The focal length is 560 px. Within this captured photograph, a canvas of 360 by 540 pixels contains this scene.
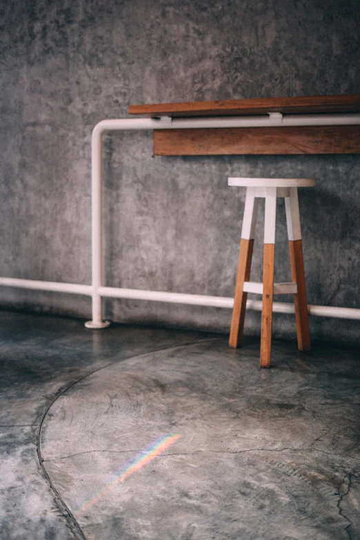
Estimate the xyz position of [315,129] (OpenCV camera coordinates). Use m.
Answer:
(0.69, -0.72, 2.84)

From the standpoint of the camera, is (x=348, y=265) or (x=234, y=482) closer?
(x=234, y=482)

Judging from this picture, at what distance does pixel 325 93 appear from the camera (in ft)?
9.48

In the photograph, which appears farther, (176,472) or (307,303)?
(307,303)

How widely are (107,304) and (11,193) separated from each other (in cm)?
101

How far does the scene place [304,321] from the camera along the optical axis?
2.81 m

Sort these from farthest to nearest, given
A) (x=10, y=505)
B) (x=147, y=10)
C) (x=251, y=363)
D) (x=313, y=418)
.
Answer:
1. (x=147, y=10)
2. (x=251, y=363)
3. (x=313, y=418)
4. (x=10, y=505)

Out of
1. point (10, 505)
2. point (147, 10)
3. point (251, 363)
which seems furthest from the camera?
point (147, 10)

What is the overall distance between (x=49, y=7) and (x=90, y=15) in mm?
307

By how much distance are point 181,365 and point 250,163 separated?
121 centimetres

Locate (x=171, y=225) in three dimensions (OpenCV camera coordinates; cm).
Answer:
(-5, -26, 331)

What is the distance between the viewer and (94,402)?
2.16 meters

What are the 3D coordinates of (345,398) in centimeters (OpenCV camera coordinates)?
(65, 51, 220)

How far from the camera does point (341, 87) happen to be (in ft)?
9.37

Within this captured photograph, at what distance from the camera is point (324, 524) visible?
137 centimetres

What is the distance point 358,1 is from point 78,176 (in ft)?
6.10

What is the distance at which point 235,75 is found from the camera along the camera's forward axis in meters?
3.06

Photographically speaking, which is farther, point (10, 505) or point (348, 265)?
point (348, 265)

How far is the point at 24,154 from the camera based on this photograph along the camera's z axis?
365cm

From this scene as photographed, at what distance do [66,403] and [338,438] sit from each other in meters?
1.01

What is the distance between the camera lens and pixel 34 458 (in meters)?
1.69

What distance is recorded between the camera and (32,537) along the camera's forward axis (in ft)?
4.28

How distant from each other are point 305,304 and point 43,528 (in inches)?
70.9
